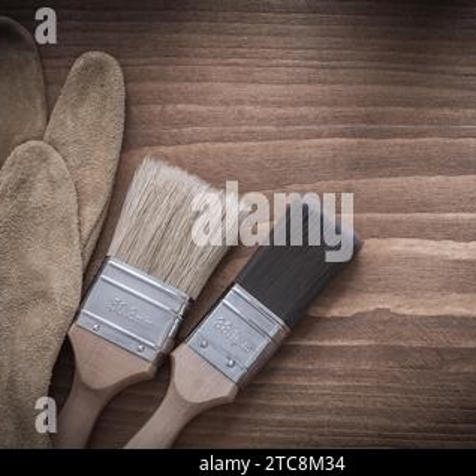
Q1. What depth would a depth sensor at the camera report for the black bristle brush head at pixel column 295, row 265?
(A) 27.9 in (B) 44.9 in
A1. A

Q2. how far away is the wooden brush handle at pixel column 95, row 385 from the camera in this shot
(A) 28.1 in (B) 51.3 in
A2. A

Q3. How far is the white bristle paint brush at pixel column 138, row 291 from where the picture was taken?
(A) 9.7 in (B) 16.4 in (C) 5.7 in (D) 27.9 in
A3. D

